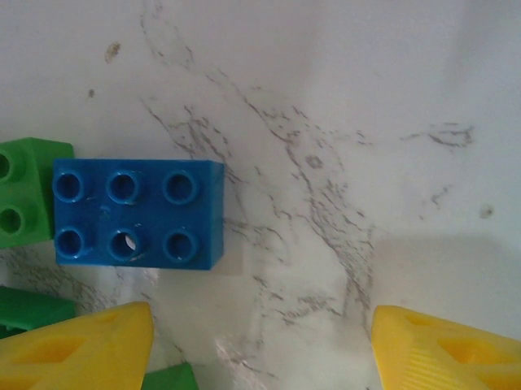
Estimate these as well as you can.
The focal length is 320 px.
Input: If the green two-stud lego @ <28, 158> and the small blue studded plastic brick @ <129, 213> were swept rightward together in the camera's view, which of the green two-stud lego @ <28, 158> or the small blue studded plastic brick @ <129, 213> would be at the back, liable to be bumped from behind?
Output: The green two-stud lego
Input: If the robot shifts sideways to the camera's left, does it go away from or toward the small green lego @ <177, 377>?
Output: Toward
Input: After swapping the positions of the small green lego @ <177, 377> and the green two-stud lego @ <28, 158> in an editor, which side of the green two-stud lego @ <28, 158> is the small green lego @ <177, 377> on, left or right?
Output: Left
